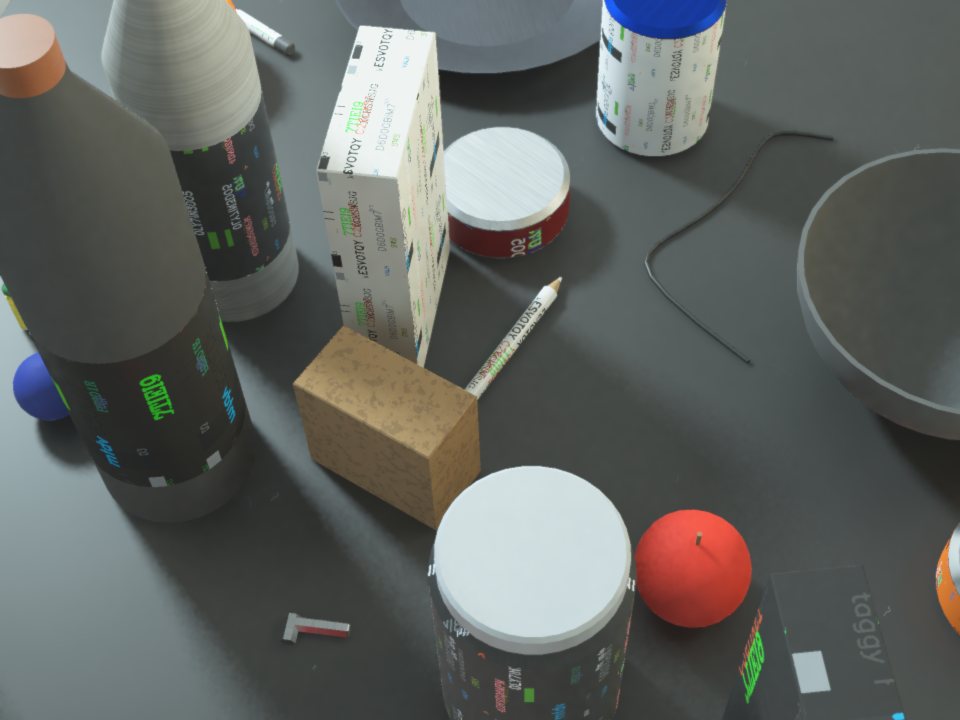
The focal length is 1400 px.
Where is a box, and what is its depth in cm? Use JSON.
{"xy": [389, 425], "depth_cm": 70.9}
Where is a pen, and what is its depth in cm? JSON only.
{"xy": [513, 339], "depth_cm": 82.1}
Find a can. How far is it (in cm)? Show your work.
Location: (657, 73)
Endpoints: (599, 73), (714, 80)
Span in pixels = sqrt((714 - 599)^2 + (80 - 73)^2) = 115 px
Real span: about 7.1 cm
Distance from the camera = focal length * real span / span in pixels = 1400 * 7.1 / 115 = 86.4 cm
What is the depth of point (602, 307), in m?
0.845
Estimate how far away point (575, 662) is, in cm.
57.7
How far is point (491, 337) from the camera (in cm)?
83.4
